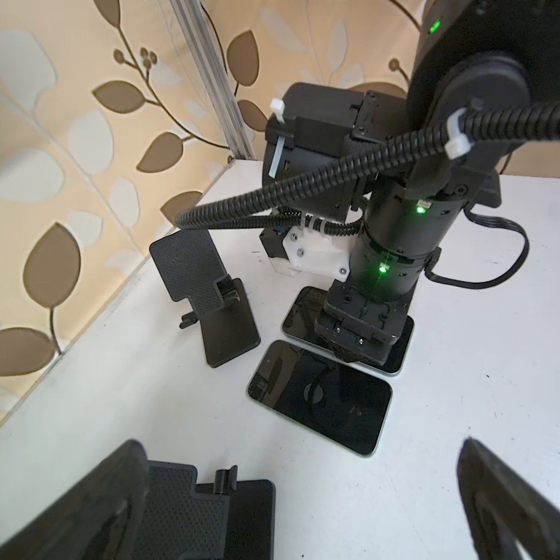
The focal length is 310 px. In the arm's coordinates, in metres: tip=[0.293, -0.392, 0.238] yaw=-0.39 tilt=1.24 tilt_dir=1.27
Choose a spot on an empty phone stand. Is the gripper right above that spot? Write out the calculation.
Empty phone stand: at (205, 296)
Where the gripper would land: (368, 546)
Error right in the picture: about -0.147 m
Error up in the picture: about 0.209 m
Picture right, in the arm's axes = (cos(yaw), sin(yaw)) = (cos(-0.39), sin(-0.39)) = (0.925, -0.380)
Picture up, in the arm's axes = (-sin(yaw), cos(yaw)) = (0.380, 0.925)
Move = error right * picture right + error up * picture up = -0.147 * (0.925, -0.380) + 0.209 * (0.380, 0.925) = (-0.057, 0.249) m
New position = tip + move = (0.293, -0.392) + (-0.057, 0.249) = (0.236, -0.143) m
Length of the move = sqrt((-0.057)^2 + 0.249^2) = 0.255 m
Lined up (within 0.02 m)? 0.255 >= 0.02, so no
